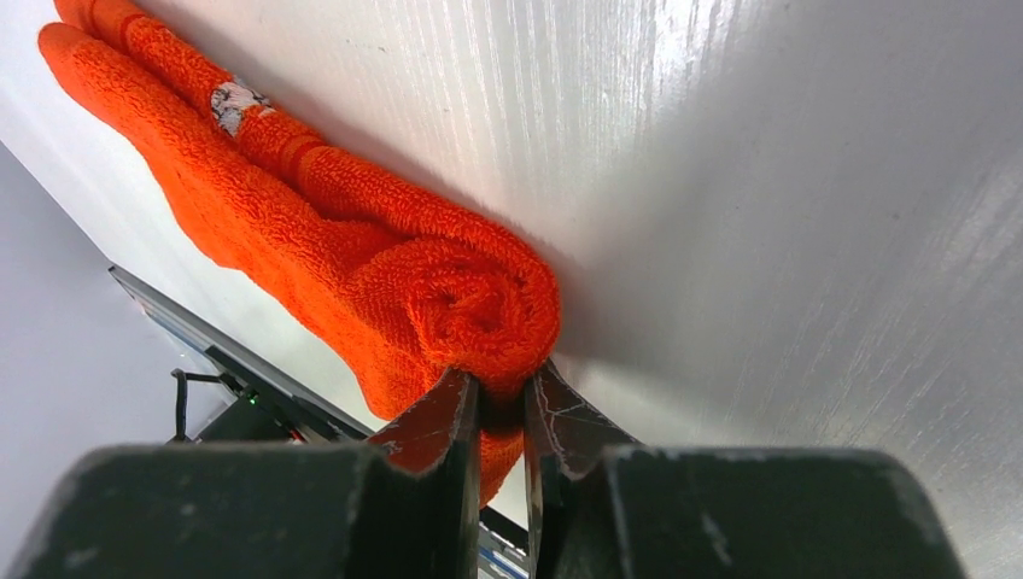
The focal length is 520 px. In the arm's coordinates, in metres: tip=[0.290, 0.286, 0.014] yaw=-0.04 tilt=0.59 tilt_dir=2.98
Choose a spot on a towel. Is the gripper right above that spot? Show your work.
Towel: pixel (407, 278)
Going straight down, the gripper lands at: (524, 324)
Gap right in the image ≈ -0.023 m
Gap up in the image ≈ 0.025 m
Image right, in the arm's axes = (cos(yaw), sin(yaw)) = (cos(-0.04), sin(-0.04)) = (0.999, -0.040)
Image up, in the arm's axes = (-sin(yaw), cos(yaw)) = (0.040, 0.999)
Move = gap right · image right + gap up · image up = -0.023 · (0.999, -0.040) + 0.025 · (0.040, 0.999) = (-0.022, 0.026) m
Goal = tip + move = (0.290, 0.286) + (-0.022, 0.026) = (0.268, 0.312) m
Length of the move = √((-0.022)² + 0.026²) = 0.034 m
Lined up (within 0.02 m)? 0.034 ≥ 0.02, so no
